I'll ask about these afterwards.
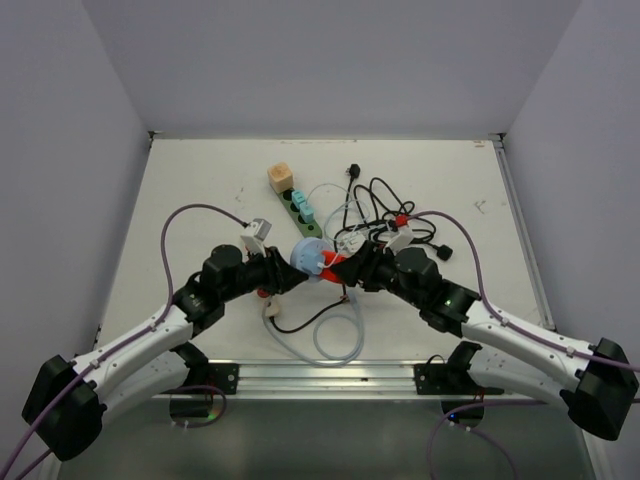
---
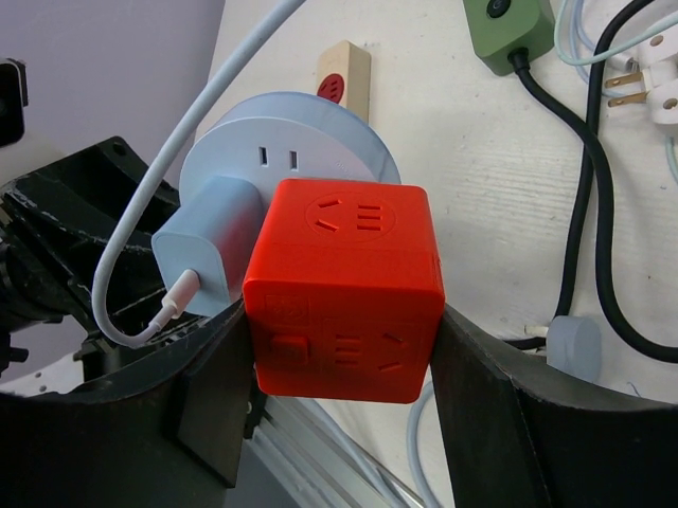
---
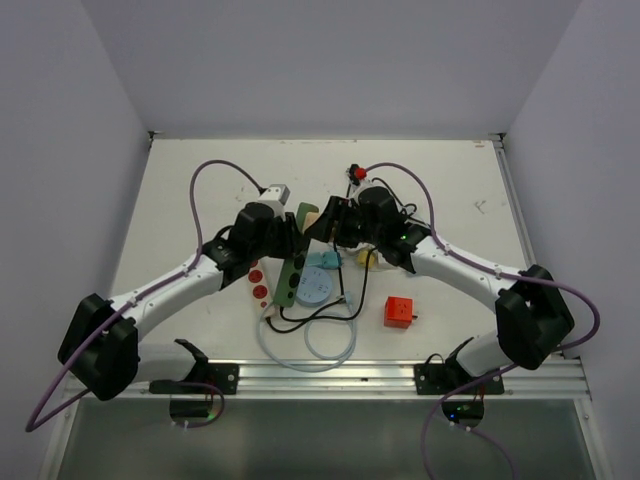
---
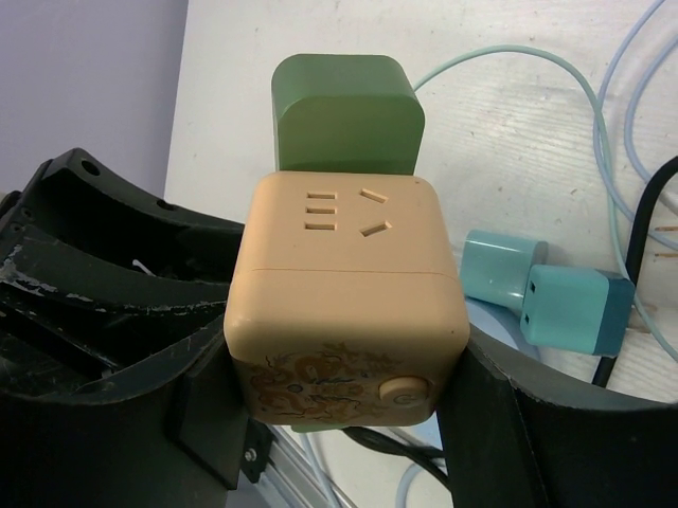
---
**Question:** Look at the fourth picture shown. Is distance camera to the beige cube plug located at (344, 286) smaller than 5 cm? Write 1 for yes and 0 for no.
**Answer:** 0

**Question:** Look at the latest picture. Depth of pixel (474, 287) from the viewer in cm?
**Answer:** 25 cm

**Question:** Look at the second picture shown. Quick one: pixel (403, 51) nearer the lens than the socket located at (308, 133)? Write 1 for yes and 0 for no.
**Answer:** 0

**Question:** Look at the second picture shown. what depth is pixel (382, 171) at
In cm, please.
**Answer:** 17 cm

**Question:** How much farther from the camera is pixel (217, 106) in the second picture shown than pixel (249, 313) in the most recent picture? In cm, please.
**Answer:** 53 cm

